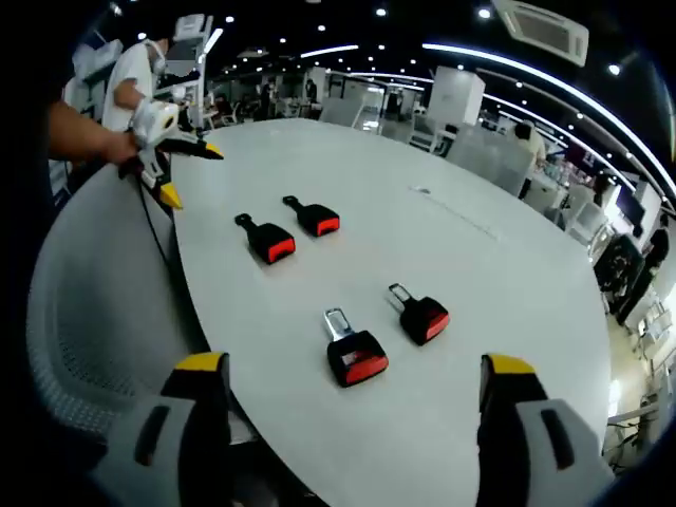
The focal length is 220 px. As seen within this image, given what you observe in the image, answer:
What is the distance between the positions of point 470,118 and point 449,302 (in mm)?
5564

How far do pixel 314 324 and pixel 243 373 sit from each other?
3.82 inches

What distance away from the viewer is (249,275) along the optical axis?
0.939ft

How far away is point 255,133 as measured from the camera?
1.061 m

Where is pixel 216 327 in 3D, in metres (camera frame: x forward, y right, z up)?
(0.218, -0.149, -0.079)

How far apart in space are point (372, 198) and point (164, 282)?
457 mm

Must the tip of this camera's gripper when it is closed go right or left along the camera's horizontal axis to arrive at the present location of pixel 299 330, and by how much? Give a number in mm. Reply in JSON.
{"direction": "left", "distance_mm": 55}

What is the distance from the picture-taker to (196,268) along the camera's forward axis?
0.279m

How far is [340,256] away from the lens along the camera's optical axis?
33.9cm

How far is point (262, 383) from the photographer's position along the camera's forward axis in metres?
0.183

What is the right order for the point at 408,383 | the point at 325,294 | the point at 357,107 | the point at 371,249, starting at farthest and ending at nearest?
1. the point at 357,107
2. the point at 371,249
3. the point at 325,294
4. the point at 408,383

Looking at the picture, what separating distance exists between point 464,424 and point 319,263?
282mm

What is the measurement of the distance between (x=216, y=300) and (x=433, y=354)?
27.3cm

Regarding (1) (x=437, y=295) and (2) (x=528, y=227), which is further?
(2) (x=528, y=227)

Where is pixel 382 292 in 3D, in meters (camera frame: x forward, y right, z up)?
(0.295, 0.050, -0.044)

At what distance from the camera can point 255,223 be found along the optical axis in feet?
1.243

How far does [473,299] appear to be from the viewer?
30.1cm

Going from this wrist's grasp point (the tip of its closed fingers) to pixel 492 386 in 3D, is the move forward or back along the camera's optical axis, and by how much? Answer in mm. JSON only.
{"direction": "back", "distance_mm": 59}

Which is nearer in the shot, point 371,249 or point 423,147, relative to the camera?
point 371,249

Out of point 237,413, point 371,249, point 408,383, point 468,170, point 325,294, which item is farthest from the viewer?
point 468,170

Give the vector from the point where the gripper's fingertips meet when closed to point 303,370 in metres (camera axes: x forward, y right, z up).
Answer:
(0.076, -0.046, -0.049)

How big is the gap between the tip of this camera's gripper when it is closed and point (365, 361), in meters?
0.077

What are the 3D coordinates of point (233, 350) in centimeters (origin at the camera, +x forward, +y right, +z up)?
(20.3, -11.9, -9.7)

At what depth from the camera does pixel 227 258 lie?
30.4 centimetres

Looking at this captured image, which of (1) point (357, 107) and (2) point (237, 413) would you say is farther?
(1) point (357, 107)

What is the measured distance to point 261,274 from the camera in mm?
291

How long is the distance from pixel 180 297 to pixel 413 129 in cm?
377.0
